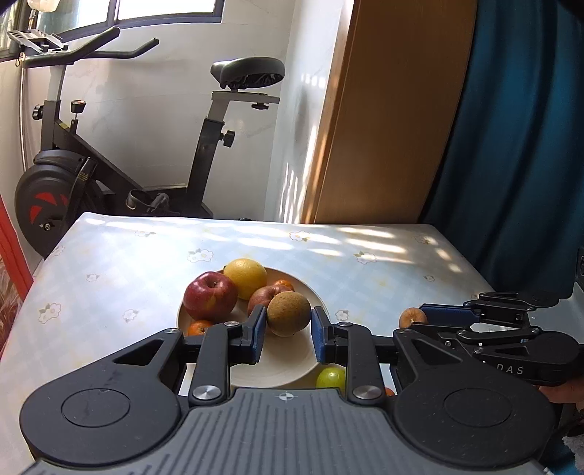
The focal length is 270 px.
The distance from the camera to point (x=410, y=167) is 59 centimetres.
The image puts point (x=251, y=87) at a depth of 70 centimetres.
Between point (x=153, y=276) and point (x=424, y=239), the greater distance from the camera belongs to point (x=424, y=239).
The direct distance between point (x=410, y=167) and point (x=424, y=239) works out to 18 centimetres.
